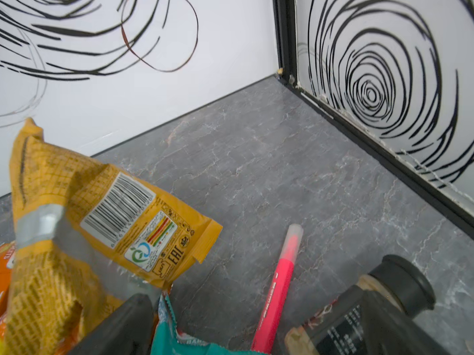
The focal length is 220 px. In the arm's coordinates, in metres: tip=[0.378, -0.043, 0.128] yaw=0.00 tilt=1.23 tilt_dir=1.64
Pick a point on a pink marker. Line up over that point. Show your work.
Pink marker: pixel (276, 288)
Going straight down, the gripper lands at: (282, 348)
Offset right in the image ≈ 0.000 m
Offset up in the image ≈ 0.039 m
Image right, in the arm's axes = (cos(yaw), sin(yaw)) = (cos(0.00), sin(0.00)) = (1.000, 0.000)
Image up, in the arm's axes = (-sin(yaw), cos(yaw)) = (0.000, 1.000)
Move = offset right × image right + offset up × image up = 0.000 × (1.000, 0.000) + 0.039 × (0.000, 1.000) = (0.000, 0.039) m
Target = tip + move = (0.378, -0.043) + (0.000, 0.039) = (0.378, -0.004) m
Length of the move = √(0.000² + 0.039²) = 0.039 m
Lined up already (within 0.02 m)? 0.039 ≥ 0.02, so no
